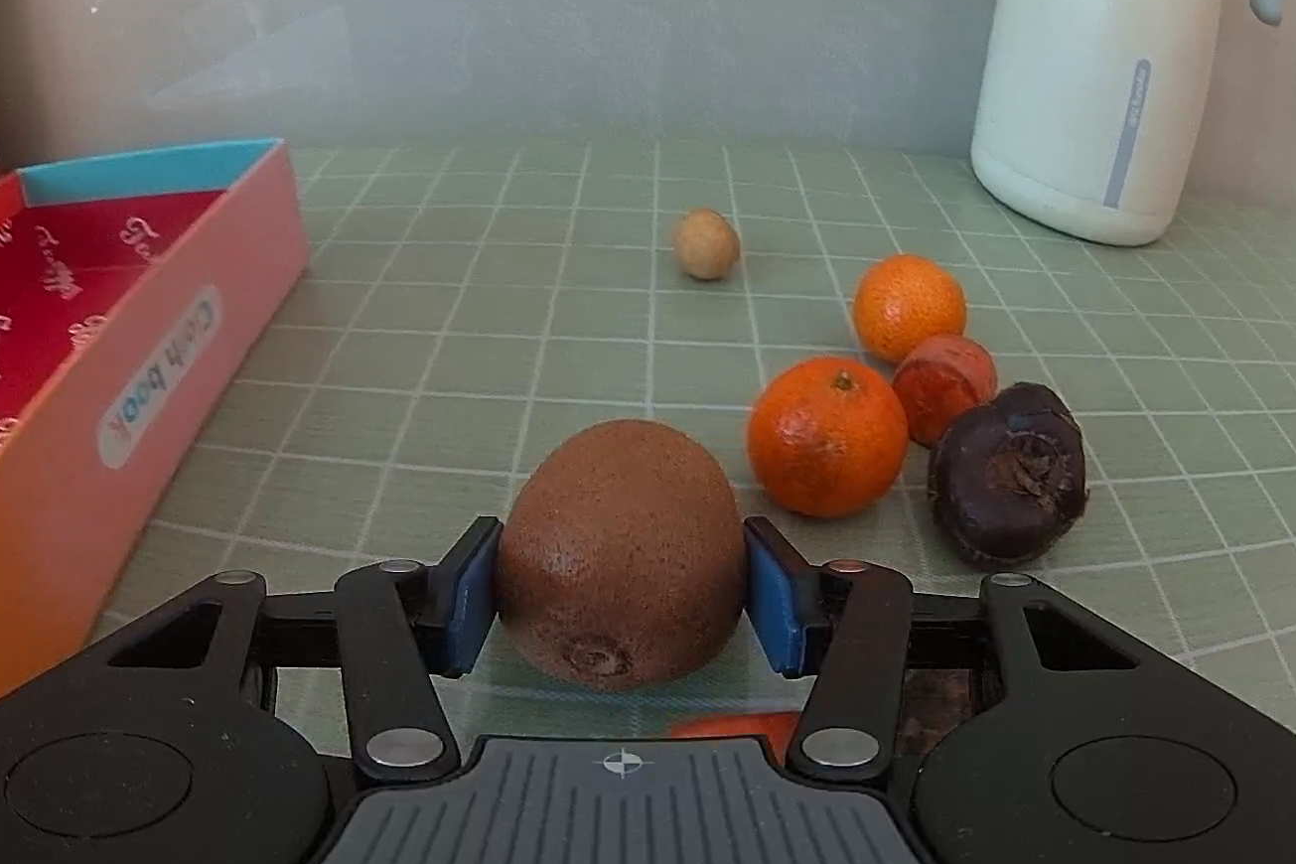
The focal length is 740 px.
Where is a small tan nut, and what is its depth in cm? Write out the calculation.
Position in the image: (706, 242)
Opposite edges: (706, 208), (706, 281)
Span in the image = 281 - 208 = 73 px
Actual span ~ 2.8 cm
Distance from the camera = focal length * actual span / span in the image = 740 * 2.8 / 73 = 28.4 cm
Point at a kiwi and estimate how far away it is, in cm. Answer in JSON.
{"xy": [622, 553], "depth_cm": 11.6}
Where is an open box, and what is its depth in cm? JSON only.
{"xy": [158, 384], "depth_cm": 18.5}
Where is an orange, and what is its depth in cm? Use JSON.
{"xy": [828, 439], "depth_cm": 17.2}
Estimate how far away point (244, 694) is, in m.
0.07
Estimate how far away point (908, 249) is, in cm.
31.3
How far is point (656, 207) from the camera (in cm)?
33.8
